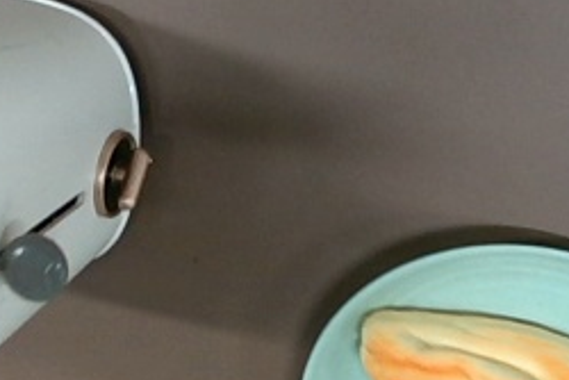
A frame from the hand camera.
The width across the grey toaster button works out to 22 millimeters.
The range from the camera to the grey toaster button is 290 millimeters.
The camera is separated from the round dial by 387 millimeters.
